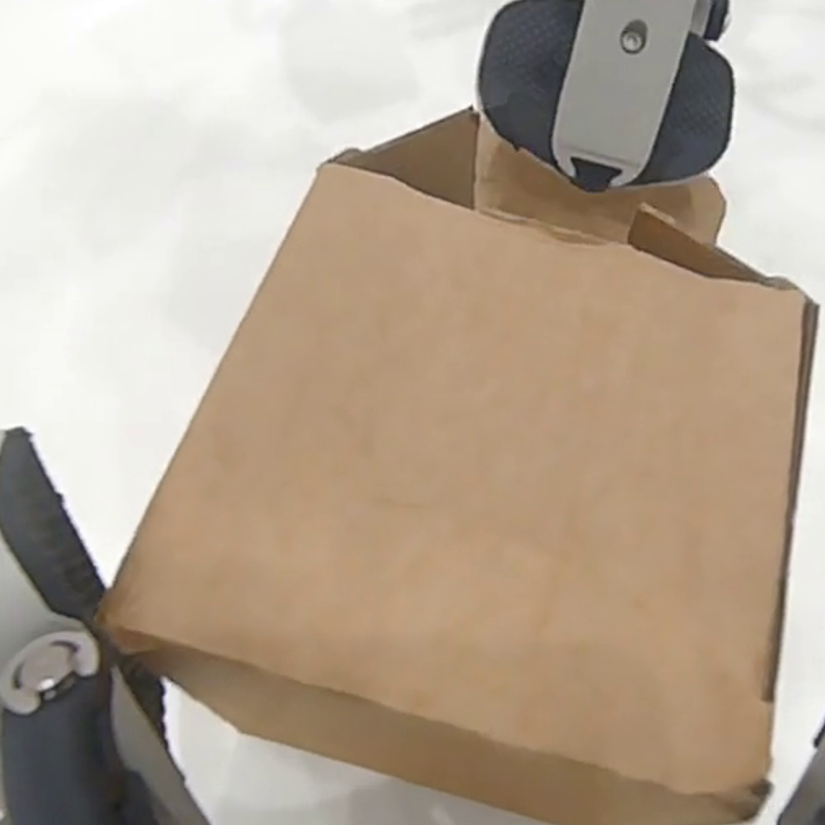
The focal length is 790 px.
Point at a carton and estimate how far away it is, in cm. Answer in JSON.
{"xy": [472, 499], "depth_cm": 10.1}
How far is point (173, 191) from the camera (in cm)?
22.4
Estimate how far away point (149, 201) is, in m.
0.222
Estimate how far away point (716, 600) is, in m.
0.101
